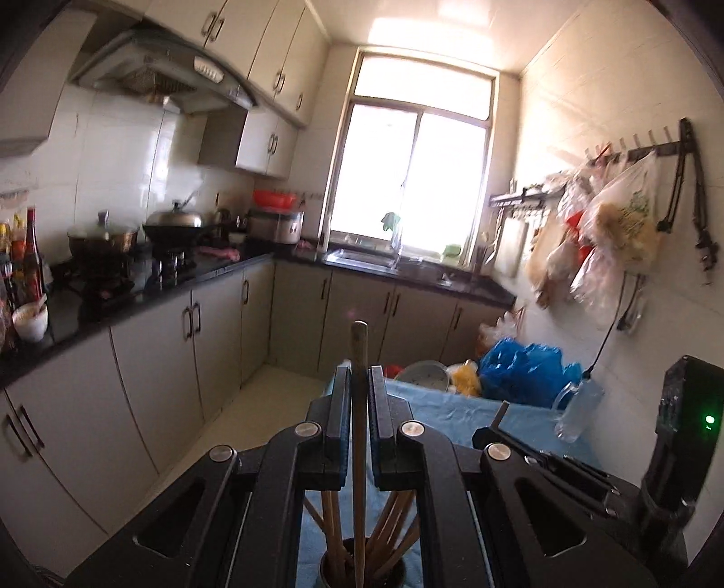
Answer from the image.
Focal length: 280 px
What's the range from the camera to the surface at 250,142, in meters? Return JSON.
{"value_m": 1.340}
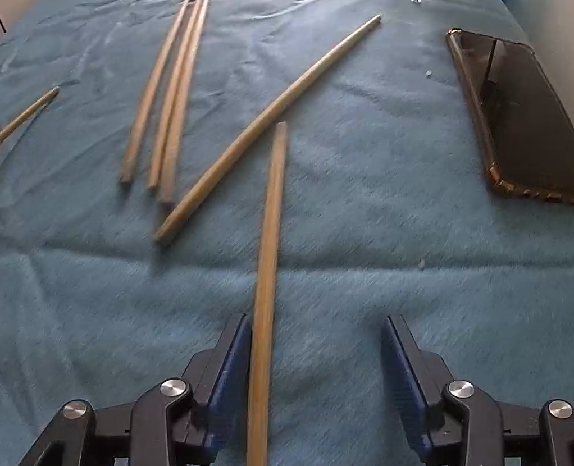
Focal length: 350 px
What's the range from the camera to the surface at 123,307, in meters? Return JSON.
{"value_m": 0.137}
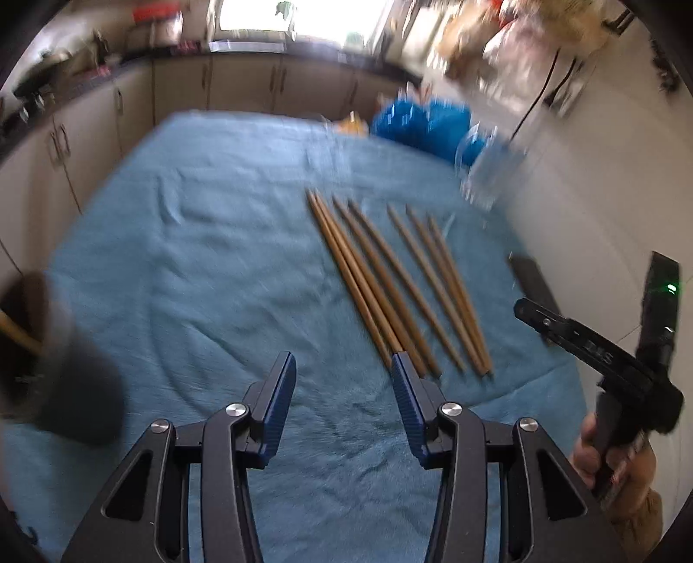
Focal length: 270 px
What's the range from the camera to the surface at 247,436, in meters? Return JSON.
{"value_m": 0.068}
